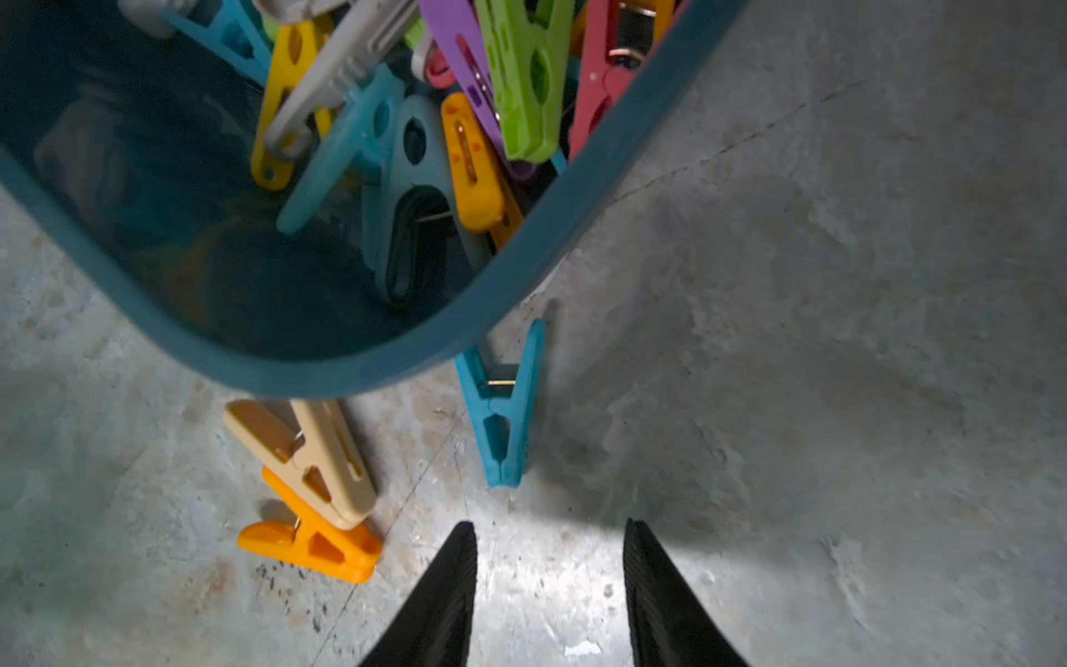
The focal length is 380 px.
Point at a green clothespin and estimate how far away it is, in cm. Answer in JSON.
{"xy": [528, 40], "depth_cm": 9.5}
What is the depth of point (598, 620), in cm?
11.6
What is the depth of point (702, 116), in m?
0.110
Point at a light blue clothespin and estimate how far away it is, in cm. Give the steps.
Position in the image: (490, 404)
Opposite edges: (463, 394), (532, 405)
Apparent size = sqrt((532 - 463)^2 + (405 - 394)^2) = 70 px
Actual size ≈ 2.1 cm
Depth = focal length * actual size / apparent size = 380 * 2.1 / 70 = 11.4 cm
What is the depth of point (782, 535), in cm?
10.8
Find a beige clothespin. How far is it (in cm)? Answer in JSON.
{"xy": [317, 462], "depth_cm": 12.0}
